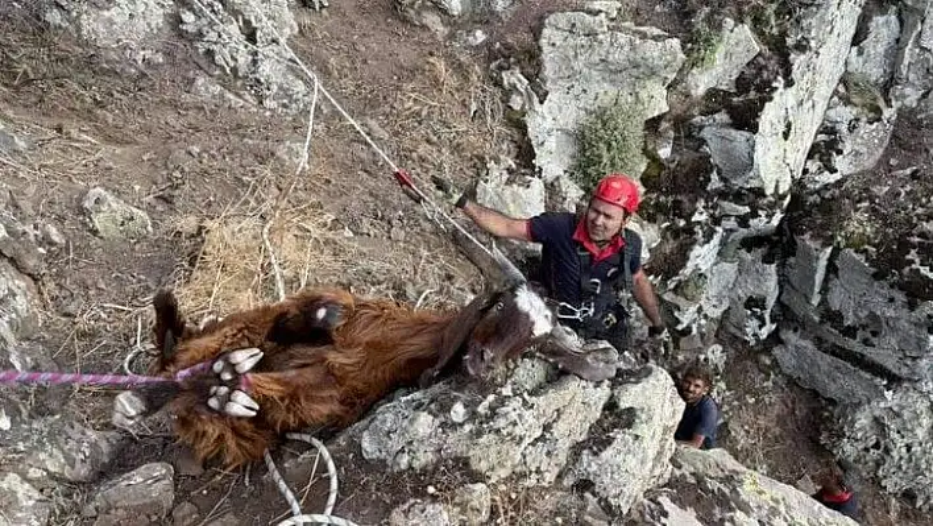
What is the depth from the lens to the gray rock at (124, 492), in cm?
303.1
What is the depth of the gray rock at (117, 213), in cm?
448.4
